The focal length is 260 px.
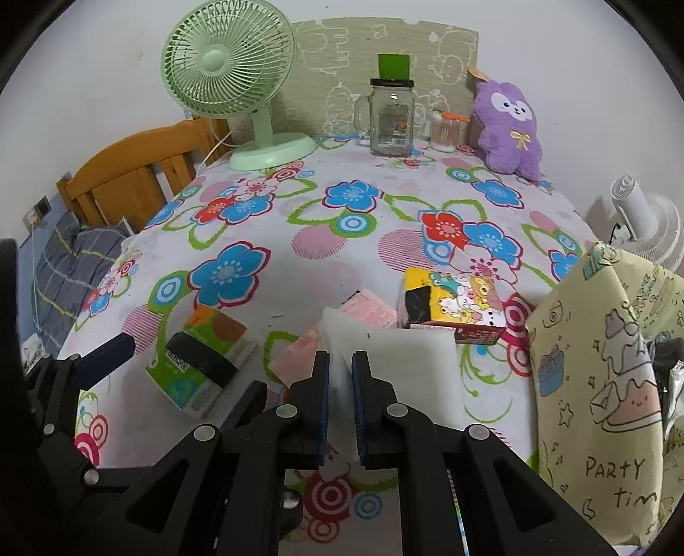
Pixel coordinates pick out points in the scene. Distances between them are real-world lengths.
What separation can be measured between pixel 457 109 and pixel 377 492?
0.623 metres

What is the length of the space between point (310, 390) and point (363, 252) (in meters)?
0.168

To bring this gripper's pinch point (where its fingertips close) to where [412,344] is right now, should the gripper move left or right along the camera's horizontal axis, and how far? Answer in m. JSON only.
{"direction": "right", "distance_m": 0.039}

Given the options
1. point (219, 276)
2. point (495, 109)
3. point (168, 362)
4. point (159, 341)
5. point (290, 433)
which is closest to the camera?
point (290, 433)

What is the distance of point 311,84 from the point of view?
1.381ft

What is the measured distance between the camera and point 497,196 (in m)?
0.309

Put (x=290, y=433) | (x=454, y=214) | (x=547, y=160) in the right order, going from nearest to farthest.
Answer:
(x=290, y=433)
(x=454, y=214)
(x=547, y=160)

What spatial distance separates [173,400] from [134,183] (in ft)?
2.684

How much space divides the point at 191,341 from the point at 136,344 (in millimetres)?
91

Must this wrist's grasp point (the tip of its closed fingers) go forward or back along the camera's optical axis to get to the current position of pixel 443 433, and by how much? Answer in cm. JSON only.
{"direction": "back", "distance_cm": 5.8}

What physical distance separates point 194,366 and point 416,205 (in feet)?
0.908

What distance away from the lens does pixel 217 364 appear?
150 mm

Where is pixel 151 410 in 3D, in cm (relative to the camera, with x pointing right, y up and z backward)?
(-14.0, -8.8, -14.5)

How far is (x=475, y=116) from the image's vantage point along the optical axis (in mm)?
369

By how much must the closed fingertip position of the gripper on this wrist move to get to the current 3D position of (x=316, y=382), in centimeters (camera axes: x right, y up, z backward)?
(-1.0, 0.3, 3.5)

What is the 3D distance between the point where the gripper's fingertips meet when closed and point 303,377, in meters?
0.039

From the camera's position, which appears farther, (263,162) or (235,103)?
(263,162)

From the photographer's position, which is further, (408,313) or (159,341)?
(159,341)

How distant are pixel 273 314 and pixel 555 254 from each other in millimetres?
308

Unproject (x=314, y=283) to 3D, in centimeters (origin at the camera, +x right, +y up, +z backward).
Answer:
(-2.1, 0.8, -21.7)

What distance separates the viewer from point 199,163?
569 millimetres

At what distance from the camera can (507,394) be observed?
0.142 metres

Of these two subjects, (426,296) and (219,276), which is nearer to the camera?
(426,296)

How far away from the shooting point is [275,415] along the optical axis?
0.248 feet

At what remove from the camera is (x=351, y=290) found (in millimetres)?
210

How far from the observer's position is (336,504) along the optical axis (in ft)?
0.362

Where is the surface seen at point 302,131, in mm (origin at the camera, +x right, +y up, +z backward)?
(-84, 363, -509)
